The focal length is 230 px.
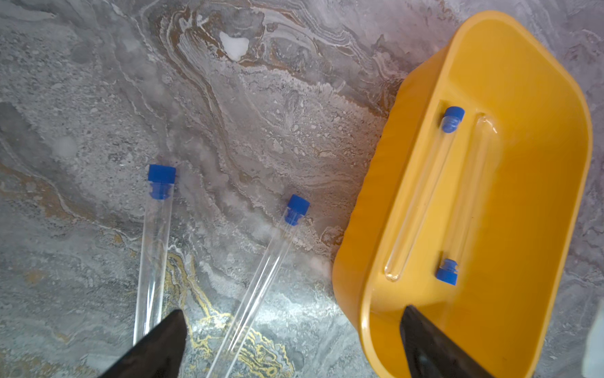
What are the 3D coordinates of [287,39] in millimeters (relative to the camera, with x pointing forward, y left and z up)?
(181, 12, 110)

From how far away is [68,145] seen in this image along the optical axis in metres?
0.137

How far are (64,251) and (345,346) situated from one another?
216 millimetres

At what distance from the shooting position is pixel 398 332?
20.3cm

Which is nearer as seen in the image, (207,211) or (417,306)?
(207,211)

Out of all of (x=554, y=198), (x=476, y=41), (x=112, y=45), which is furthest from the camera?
(x=554, y=198)

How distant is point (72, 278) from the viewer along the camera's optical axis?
13.8 cm

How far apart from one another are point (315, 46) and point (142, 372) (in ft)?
0.689

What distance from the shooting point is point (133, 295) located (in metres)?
0.149

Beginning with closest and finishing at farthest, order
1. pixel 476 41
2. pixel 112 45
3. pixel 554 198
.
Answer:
pixel 112 45
pixel 476 41
pixel 554 198

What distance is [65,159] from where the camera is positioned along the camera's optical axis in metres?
0.136

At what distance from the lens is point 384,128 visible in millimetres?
199

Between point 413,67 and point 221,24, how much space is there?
0.568ft

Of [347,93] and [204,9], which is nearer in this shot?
[204,9]

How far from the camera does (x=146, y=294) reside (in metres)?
0.148

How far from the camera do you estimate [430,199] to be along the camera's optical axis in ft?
0.723

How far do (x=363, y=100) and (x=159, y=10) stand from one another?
16.4 cm

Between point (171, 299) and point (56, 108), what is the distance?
134 millimetres

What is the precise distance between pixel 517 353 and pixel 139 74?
0.335 m

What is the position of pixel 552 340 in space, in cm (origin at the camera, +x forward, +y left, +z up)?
(29.1, -30.5, -17.4)

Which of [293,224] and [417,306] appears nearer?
[293,224]

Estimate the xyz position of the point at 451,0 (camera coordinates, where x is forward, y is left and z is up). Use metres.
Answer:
(0.235, -0.149, 0.177)

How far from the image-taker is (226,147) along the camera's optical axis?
16.7 cm
